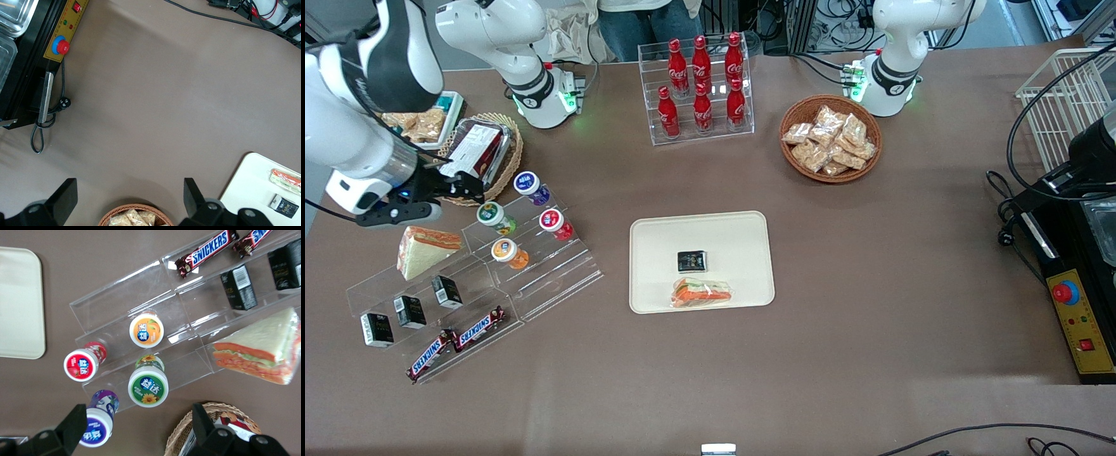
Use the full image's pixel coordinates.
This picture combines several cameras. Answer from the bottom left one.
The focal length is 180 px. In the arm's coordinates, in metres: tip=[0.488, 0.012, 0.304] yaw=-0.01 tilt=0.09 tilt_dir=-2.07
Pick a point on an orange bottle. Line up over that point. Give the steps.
Orange bottle: pixel (147, 330)
Going straight down, the gripper lands at: (148, 368)
Offset right in the image ≈ -0.004 m
Offset up in the image ≈ 0.046 m
Image right, in the arm's axes = (cos(yaw), sin(yaw)) = (cos(-0.01), sin(-0.01)) = (1.000, -0.010)
Image up, in the arm's axes = (-sin(yaw), cos(yaw)) = (0.010, 1.000)
Move = offset right × image right + offset up × image up = -0.004 × (1.000, -0.010) + 0.046 × (0.010, 1.000) = (-0.004, 0.046) m
Goal = tip + move = (0.488, 0.012) + (-0.004, 0.046) = (0.484, 0.058) m
Distance to move = √((-0.004)² + 0.046²) = 0.046 m
Lined up already (within 0.02 m)? 0.046 ≥ 0.02, so no
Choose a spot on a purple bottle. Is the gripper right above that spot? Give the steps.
Purple bottle: pixel (99, 419)
Going straight down, the gripper lands at: (148, 368)
Offset right in the image ≈ -0.070 m
Offset up in the image ≈ -0.073 m
Image right, in the arm's axes = (cos(yaw), sin(yaw)) = (cos(-0.01), sin(-0.01)) = (1.000, -0.010)
Image up, in the arm's axes = (-sin(yaw), cos(yaw)) = (0.010, 1.000)
Move = offset right × image right + offset up × image up = -0.070 × (1.000, -0.010) + (-0.073) × (0.010, 1.000) = (-0.071, -0.072) m
Goal = tip + move = (0.488, 0.012) + (-0.071, -0.072) = (0.417, -0.060) m
Distance to move = √((-0.071)² + (-0.072)²) = 0.101 m
Lined up (within 0.02 m)? 0.101 ≥ 0.02, so no
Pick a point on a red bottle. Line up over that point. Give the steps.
Red bottle: pixel (84, 362)
Going straight down, the gripper lands at: (148, 368)
Offset right in the image ≈ -0.109 m
Offset up in the image ≈ -0.006 m, after correcting for the viewing angle (in raw pixels, the point is above the landing spot)
Image right, in the arm's axes = (cos(yaw), sin(yaw)) = (cos(-0.01), sin(-0.01)) = (1.000, -0.010)
Image up, in the arm's axes = (-sin(yaw), cos(yaw)) = (0.010, 1.000)
Move = offset right × image right + offset up × image up = -0.109 × (1.000, -0.010) + (-0.006) × (0.010, 1.000) = (-0.109, -0.005) m
Goal = tip + move = (0.488, 0.012) + (-0.109, -0.005) = (0.379, 0.007) m
Distance to move = √((-0.109)² + (-0.005)²) = 0.109 m
Lined up already (within 0.02 m)? 0.109 ≥ 0.02, so no
